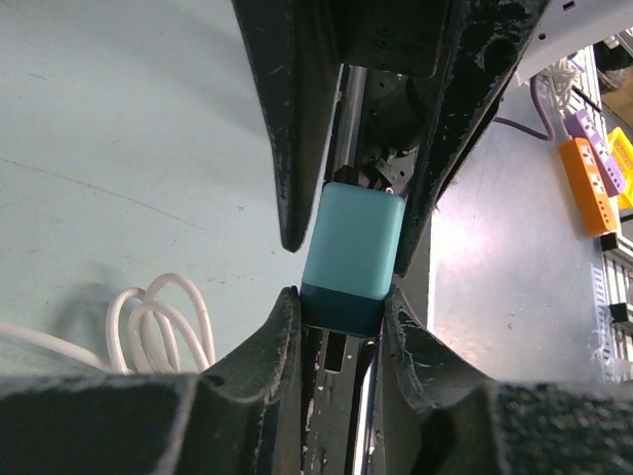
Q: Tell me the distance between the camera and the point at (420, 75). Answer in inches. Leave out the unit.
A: 6.6
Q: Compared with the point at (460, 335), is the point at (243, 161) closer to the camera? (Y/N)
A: Y
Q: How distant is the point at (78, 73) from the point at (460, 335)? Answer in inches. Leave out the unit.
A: 16.4
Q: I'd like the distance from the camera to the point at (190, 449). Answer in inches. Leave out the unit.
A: 1.3
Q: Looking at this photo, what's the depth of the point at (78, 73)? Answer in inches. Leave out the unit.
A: 13.2
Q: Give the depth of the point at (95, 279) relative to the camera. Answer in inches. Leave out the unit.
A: 11.9
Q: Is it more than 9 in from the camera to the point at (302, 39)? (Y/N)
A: N
